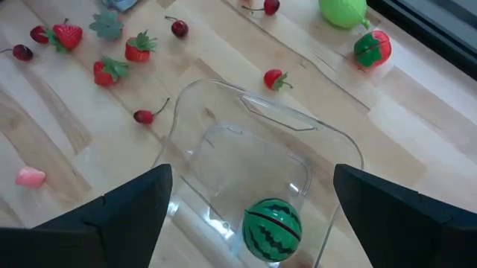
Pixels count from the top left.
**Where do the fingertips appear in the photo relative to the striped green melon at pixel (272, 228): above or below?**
above

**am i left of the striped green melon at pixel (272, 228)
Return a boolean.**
true

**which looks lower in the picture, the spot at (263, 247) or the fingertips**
the spot at (263, 247)

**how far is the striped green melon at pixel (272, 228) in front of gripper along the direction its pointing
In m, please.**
0.088 m

